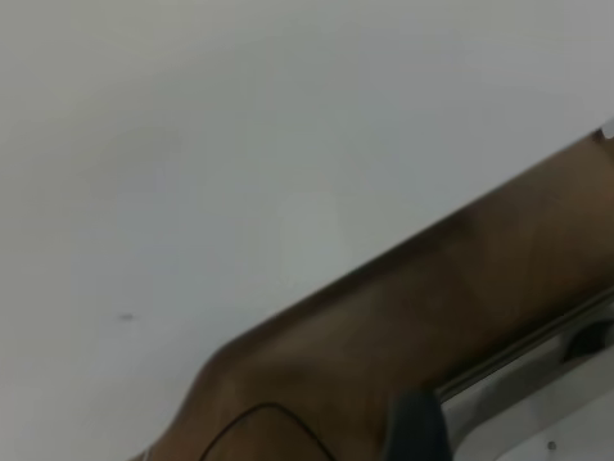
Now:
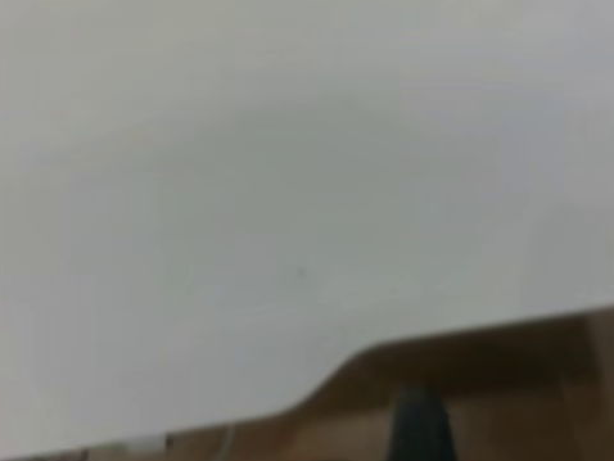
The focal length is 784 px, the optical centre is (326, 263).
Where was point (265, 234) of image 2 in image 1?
[43, 298]
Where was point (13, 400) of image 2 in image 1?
out of view
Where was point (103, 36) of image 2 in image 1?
out of view
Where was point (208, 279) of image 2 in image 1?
[1, 365]
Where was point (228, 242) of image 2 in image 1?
[7, 320]
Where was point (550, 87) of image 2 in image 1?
[277, 53]
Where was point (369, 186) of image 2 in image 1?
[133, 213]
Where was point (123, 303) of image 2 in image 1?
out of view
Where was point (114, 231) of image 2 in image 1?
out of view
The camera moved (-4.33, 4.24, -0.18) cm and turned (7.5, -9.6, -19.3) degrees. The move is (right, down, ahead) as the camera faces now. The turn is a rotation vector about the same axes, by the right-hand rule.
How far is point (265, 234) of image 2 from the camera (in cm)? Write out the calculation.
Same point in image 1: (43, 298)
Lens distortion: small
Corrected for the turn = (43, 298) rotated by (-7.5, 9.6, 19.3) degrees = (168, 325)
Parallax in x = 168 − 265 = -97 px
Pixels from centre = 168 − 326 = -158 px
Depth = (focal length × move right − pixels from centre × move ahead) ÷ parallax = (784 × (-4.33) − (-158) × (-0.18)) ÷ (-97) = (-3394.72 − 28.44) ÷ (-97) = -3423.16 ÷ (-97) = 35.3 cm
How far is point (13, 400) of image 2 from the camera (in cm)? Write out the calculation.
Same point in image 1: out of view, so can't triangulate
Depth ≈ 34.0 cm
